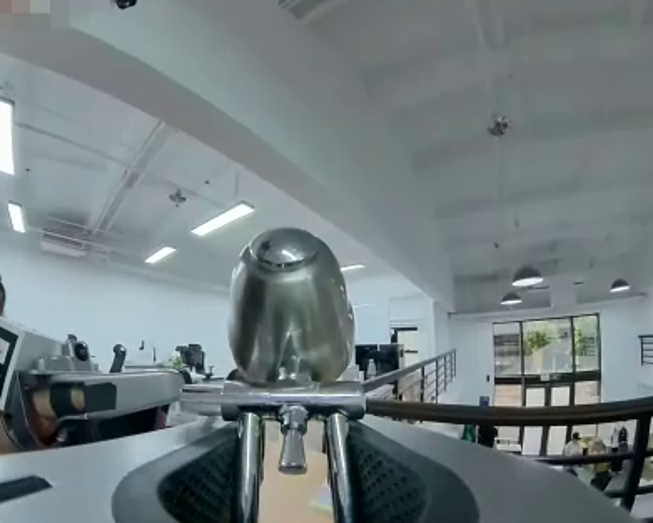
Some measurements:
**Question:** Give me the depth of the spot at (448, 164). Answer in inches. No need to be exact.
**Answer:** 143 inches

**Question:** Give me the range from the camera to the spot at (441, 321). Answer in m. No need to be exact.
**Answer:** 6.53 metres

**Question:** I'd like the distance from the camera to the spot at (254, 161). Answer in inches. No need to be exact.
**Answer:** 50 inches

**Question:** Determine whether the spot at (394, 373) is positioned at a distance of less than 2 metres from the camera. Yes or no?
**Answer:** no

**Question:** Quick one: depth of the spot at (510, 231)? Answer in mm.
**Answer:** 5225 millimetres

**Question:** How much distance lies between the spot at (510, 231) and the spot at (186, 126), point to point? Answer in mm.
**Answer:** 6424 millimetres

